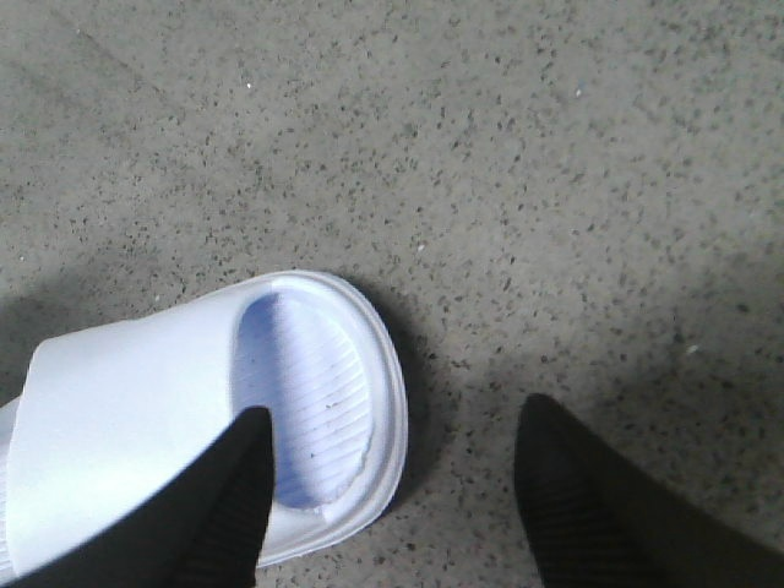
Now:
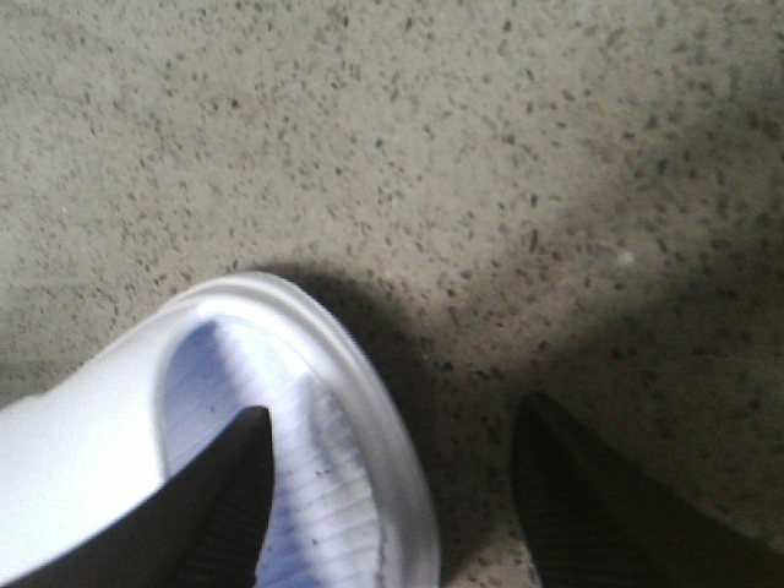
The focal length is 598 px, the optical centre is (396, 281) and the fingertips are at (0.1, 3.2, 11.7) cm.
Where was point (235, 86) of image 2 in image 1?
[326, 156]
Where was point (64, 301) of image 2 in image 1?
[139, 277]
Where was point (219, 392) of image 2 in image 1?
[267, 345]
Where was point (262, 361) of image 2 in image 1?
[306, 329]
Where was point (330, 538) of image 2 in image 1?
[325, 450]
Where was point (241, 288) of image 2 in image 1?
[307, 275]
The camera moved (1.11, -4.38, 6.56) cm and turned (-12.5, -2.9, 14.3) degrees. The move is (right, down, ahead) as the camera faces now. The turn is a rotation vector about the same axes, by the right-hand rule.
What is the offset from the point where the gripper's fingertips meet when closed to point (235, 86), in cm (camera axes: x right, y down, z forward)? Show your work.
Match in image 1: (326, 156)
Lens distortion: small
With the camera's turn undone = (326, 156) rotated by (12.5, 2.9, -14.3) degrees = (305, 33)
Shift in x = 305 - 235 = 70 px
Pixels from centre = 305 - 396 = -91 px
Depth = (focal length × move right - pixels from centre × move ahead) / shift = (598 × 1.11 - (-91) × 6.56) / 70 = (663.78 - (-596.96)) / 70 = 1260.74 / 70 = 18.0 cm
Right of the camera = (x - centre x) × depth / focal length = (235 - 396) × 18.0 / 598 = -4.8 cm
Down from the camera = (y - centre y) × depth / focal length = (86 - 281) × 18.0 / 598 = -5.9 cm
From the fingertips = (right, down, depth) - fingertips = (-4.8, -5.9, 18.0) - (0.1, 3.2, 11.7) = (-4.9, -9.1, 6.3) cm
If I closed now, would that point be between the fingertips? no
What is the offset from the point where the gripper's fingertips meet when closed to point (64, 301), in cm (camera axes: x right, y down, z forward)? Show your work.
Match in image 1: (139, 277)
Lens distortion: small
With the camera's turn undone = (139, 277) rotated by (12.5, 2.9, -14.3) degrees = (161, 207)
Shift in x = 161 - 64 = 97 px
Pixels from centre = 161 - 396 = -235 px
Depth = (focal length × move right - pixels from centre × move ahead) / shift = (598 × 1.11 - (-235) × 6.56) / 97 = (663.78 - (-1541.6)) / 97 = 2205.38 / 97 = 22.7 cm
Right of the camera = (x - centre x) × depth / focal length = (64 - 396) × 22.7 / 598 = -12.6 cm
Down from the camera = (y - centre y) × depth / focal length = (301 - 281) × 22.7 / 598 = 0.8 cm
From the fingertips = (right, down, depth) - fingertips = (-12.6, 0.8, 22.7) - (0.1, 3.2, 11.7) = (-12.7, -2.4, 11.0) cm
If I closed now, would that point be between the fingertips? no
